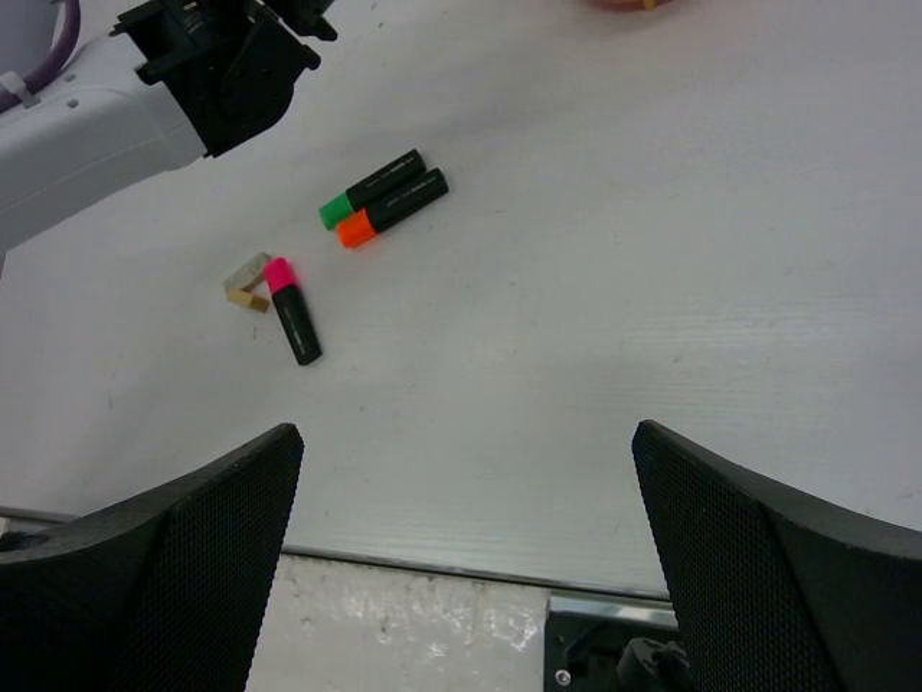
Would the centre of the photo get closer to the small tan block located at (x=249, y=284) if the small tan block located at (x=249, y=284) were nudged slightly leftward?
No.
If you swept your gaze across the photo from one side edge to the other, which edge, left or right, should you start from to reach the pink highlighter located at (x=293, y=310) as early as possible?
Left.
